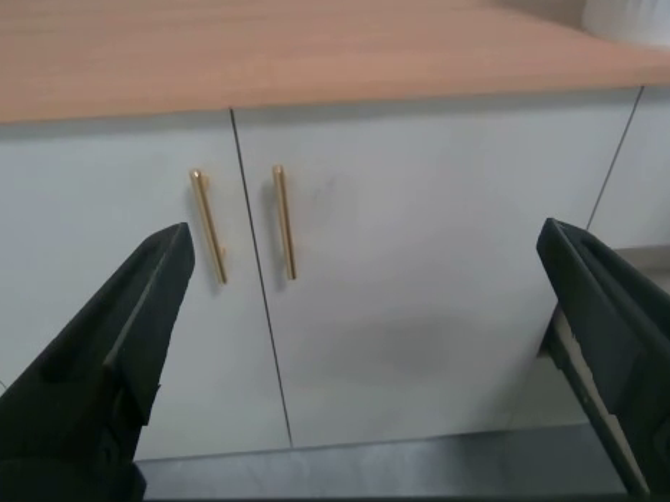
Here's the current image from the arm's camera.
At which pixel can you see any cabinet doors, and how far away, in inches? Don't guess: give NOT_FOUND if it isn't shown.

421,267, 23.0 inches

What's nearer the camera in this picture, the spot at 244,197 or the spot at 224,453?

the spot at 244,197

